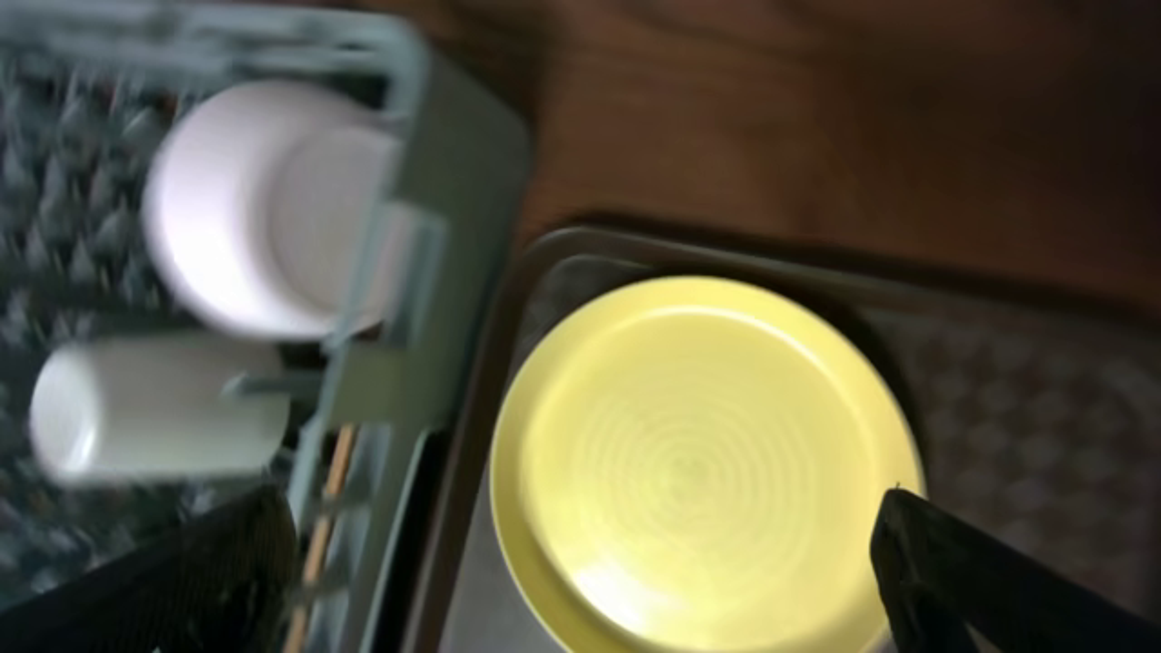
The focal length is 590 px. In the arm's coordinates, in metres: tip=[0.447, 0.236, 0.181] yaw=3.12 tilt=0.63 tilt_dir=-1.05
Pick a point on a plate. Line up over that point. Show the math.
Plate: at (702, 445)
Where the gripper would land: (717, 441)
Gap right in the image ≈ -0.006 m
Gap up in the image ≈ -0.001 m
Image right, in the arm's axes = (cos(yaw), sin(yaw)) = (cos(3.12), sin(3.12)) = (-1.000, 0.022)
Image up, in the arm's axes = (-sin(yaw), cos(yaw)) = (-0.022, -1.000)
Move = gap right · image right + gap up · image up = -0.006 · (-1.000, 0.022) + (-0.001) · (-0.022, -1.000) = (0.006, 0.001) m
Target = tip + move = (0.447, 0.236) + (0.006, 0.001) = (0.453, 0.237) m
Length of the move = √(0.006² + 0.001²) = 0.006 m
Lined up before moving (within 0.02 m)? 0.006 < 0.02, so yes
